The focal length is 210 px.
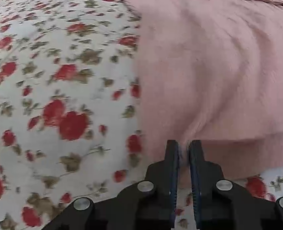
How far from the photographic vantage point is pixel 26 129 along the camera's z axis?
0.14m

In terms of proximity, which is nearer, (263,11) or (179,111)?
(179,111)

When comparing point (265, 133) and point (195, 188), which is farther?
point (265, 133)

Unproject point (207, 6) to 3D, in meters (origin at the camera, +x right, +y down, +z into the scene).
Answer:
(0.082, -0.142, 0.231)

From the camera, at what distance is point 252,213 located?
0.06m

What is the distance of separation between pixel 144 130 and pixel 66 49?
0.11m

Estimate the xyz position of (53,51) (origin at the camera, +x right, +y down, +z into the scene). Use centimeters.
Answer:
(-8.8, -5.8, 18.0)

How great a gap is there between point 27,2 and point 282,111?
38.4 centimetres

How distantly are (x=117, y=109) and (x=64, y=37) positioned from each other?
0.11 meters

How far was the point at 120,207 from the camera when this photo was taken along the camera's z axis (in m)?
0.07

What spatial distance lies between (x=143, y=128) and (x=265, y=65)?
0.406 feet

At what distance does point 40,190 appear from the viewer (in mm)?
134

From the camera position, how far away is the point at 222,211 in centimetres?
6.7

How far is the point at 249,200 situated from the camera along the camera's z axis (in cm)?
6.4

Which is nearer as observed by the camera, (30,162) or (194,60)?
(30,162)

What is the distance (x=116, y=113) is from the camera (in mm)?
149

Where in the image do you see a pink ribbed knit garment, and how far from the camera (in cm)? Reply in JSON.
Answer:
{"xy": [235, 69], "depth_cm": 15.2}

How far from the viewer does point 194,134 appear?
136 mm
